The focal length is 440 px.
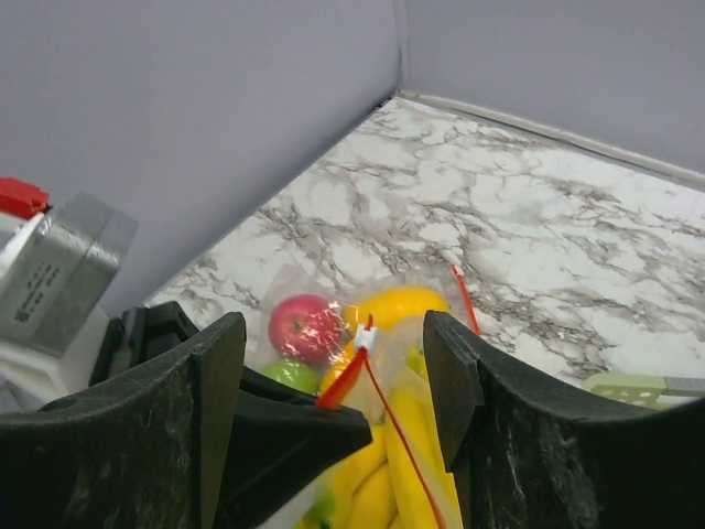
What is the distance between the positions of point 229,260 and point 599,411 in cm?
59.8

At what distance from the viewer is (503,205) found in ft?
1.99

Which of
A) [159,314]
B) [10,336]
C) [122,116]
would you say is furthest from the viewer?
[122,116]

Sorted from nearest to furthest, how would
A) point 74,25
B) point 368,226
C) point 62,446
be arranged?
point 62,446 < point 74,25 < point 368,226

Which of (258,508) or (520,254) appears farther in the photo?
(520,254)

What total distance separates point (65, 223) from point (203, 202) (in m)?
0.54

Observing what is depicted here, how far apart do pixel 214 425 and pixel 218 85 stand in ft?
1.85

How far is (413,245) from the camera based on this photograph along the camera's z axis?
1.922ft

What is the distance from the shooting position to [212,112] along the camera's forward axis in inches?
23.13

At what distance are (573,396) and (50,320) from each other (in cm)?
13.5

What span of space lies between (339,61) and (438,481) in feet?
2.11

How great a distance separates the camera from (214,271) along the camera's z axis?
61.2cm

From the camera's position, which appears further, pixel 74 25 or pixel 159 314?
pixel 74 25

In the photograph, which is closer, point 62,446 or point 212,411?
point 62,446

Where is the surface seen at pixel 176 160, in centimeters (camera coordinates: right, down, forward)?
(-23.9, -14.3, 58.0)

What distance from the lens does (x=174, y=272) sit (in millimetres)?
653

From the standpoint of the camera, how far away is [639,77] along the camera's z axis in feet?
1.87

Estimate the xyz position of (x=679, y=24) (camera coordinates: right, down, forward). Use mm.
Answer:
(383, -285, 507)

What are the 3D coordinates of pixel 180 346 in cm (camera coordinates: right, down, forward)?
(-4.5, 2.0, 11.0)

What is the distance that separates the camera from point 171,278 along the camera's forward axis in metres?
0.65

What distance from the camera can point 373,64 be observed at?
0.78 m

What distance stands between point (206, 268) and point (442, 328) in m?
0.55

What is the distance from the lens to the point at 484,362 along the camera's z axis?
0.10 m
